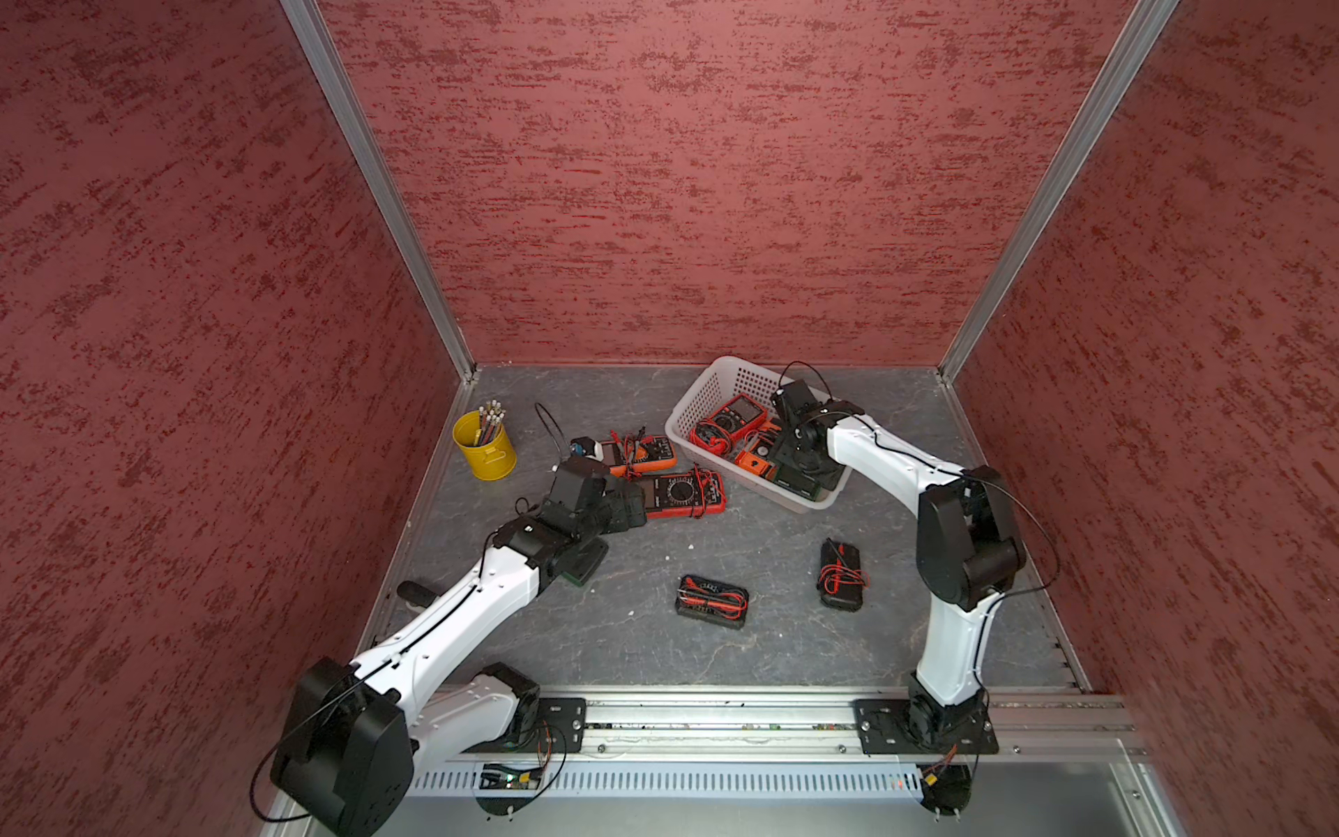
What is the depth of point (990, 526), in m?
0.526
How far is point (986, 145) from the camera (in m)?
0.866
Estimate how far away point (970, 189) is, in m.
0.927
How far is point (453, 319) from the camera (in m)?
1.154
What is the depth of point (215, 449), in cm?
60.4
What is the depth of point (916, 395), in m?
1.192
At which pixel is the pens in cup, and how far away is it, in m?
(492, 413), 0.912 m
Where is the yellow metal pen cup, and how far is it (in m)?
(494, 460), 0.972 m
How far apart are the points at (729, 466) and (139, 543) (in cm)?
76.3
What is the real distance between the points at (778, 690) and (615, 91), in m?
0.983
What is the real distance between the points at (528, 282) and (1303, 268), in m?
1.151
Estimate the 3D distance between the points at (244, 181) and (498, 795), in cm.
89.5
